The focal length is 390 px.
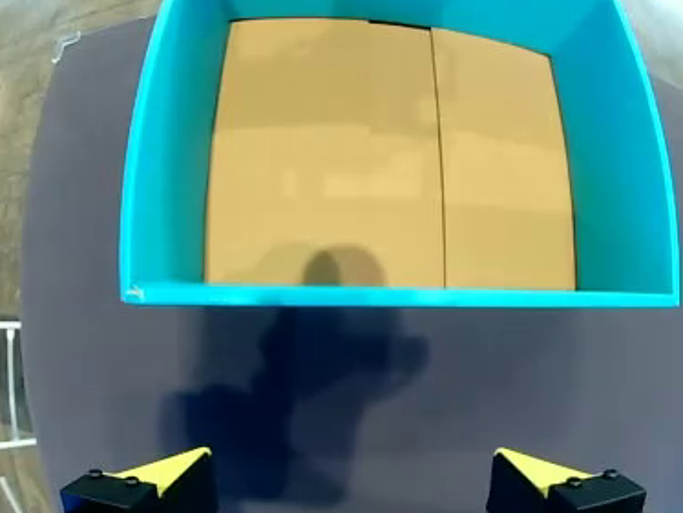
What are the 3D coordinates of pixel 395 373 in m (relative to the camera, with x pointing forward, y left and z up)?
(0.328, -0.048, -0.103)

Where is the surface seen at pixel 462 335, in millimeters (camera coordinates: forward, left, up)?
(333, -110, -70)

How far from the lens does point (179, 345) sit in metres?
0.321

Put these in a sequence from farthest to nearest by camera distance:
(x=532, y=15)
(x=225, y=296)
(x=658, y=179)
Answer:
(x=532, y=15) → (x=658, y=179) → (x=225, y=296)

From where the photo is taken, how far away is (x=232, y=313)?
1.072 ft

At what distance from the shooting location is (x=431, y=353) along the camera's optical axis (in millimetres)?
331

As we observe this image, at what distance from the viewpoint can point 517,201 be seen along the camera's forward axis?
0.346 meters

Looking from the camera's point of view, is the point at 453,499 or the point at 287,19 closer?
the point at 453,499

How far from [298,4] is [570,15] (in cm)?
27.4

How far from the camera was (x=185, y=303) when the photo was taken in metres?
0.189

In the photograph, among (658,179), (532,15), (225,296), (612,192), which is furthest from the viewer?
(532,15)

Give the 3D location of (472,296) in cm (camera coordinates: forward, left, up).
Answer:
(19.5, -6.9, -2.0)

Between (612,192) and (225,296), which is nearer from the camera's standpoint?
(225,296)

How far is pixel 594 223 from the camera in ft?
1.025

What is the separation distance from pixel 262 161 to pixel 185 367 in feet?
0.650

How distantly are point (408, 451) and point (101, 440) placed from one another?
31.3 centimetres

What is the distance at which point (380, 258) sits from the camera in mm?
335

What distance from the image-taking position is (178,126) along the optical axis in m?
0.253

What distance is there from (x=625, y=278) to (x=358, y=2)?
35.7 centimetres

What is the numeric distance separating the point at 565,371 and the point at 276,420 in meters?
0.291

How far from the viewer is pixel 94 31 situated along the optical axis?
1.146 ft

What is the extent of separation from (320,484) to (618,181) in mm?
390
